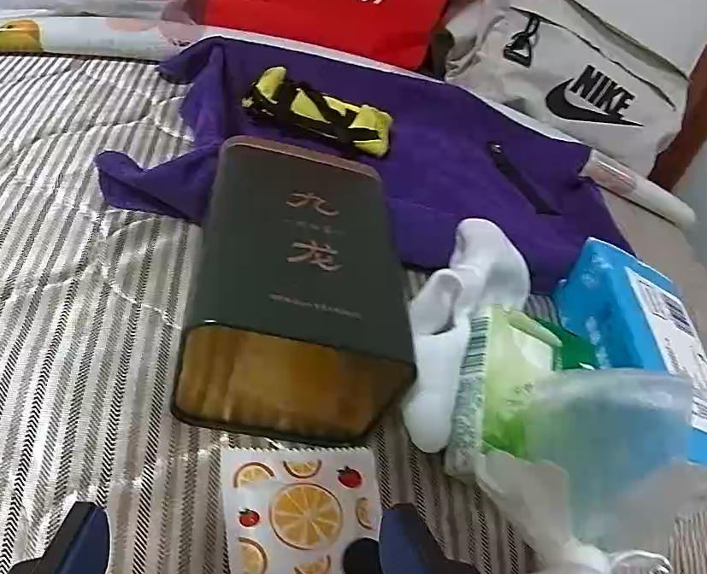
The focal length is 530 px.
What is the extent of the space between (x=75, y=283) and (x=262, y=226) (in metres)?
0.10

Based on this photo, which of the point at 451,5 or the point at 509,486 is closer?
the point at 509,486

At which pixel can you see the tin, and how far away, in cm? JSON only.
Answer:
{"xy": [297, 289], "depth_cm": 17.4}

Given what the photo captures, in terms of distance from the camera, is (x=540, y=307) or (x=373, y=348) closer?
(x=373, y=348)

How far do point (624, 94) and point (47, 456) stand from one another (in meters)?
0.64

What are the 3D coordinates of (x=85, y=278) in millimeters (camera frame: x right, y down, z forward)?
(-125, -7, 225)

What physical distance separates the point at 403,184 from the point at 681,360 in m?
0.22

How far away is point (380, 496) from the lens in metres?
0.20

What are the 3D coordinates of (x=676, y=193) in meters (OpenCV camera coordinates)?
(0.556, -0.180, 0.766)

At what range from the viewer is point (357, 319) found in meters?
0.17

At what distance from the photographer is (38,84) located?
0.33 metres

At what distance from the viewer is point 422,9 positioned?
479 mm

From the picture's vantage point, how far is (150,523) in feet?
0.53

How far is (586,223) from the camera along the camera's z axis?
427 millimetres

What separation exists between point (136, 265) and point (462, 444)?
172 mm

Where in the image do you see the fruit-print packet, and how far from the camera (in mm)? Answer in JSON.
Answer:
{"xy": [301, 524], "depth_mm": 181}

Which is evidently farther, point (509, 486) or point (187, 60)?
point (187, 60)

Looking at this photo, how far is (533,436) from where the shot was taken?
211 millimetres

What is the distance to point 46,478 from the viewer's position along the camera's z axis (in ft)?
0.51
